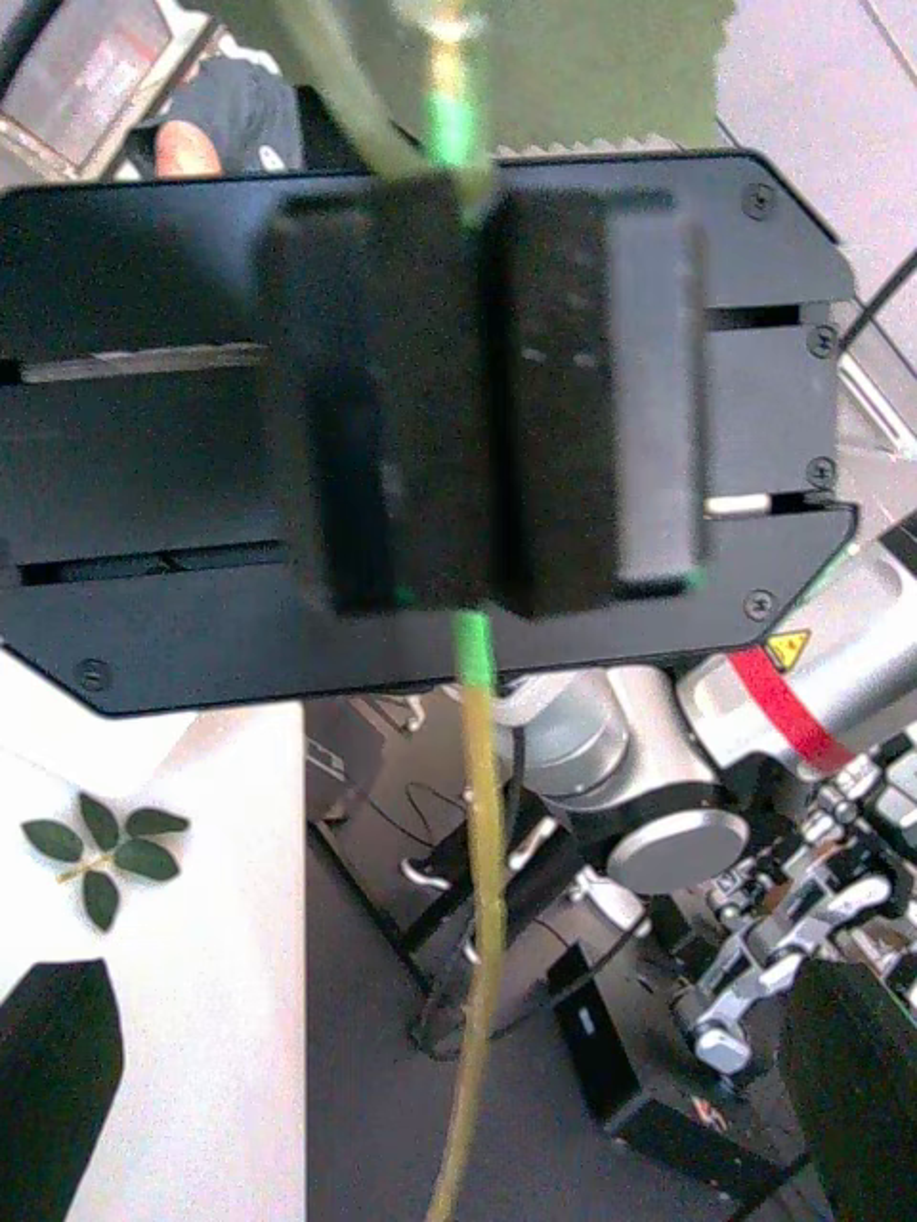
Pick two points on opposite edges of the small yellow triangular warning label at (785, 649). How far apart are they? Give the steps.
Physical size ≈ 2.4 cm
Opposite edges: (773, 661), (806, 629)
Size in pixels = √((806 − 773)² + (661 − 629)²) = 46 px
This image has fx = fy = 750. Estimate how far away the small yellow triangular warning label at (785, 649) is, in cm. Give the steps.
Depth = focal length × physical size / size in pixels = 750 × 2.4 / 46 = 39.1 cm
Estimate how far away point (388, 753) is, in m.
3.290
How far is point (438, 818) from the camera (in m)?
3.062
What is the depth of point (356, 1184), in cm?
139.3
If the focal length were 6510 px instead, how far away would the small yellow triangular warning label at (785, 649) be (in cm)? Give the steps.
Depth = focal length × physical size / size in pixels = 6510 × 2.4 / 46 = 339.7 cm
